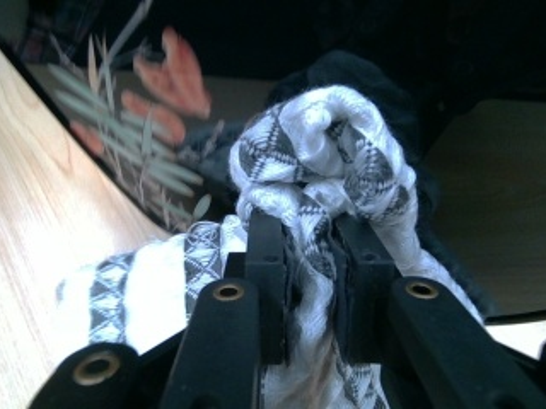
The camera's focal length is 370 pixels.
- camera-nearest of the wad at pixel 321,171 and the spot at 98,101: The wad at pixel 321,171
- camera range to the spot at 164,135: 0.123 metres
- camera proximity the spot at 133,91 vs the spot at 255,247: The spot at 255,247
- spatial distance the wad at pixel 321,171 to the spot at 255,247: 0.025 metres
- the spot at 282,69 camera depth: 0.081 metres
- straight-line distance the spot at 77,392 to the spot at 98,101: 0.096 metres
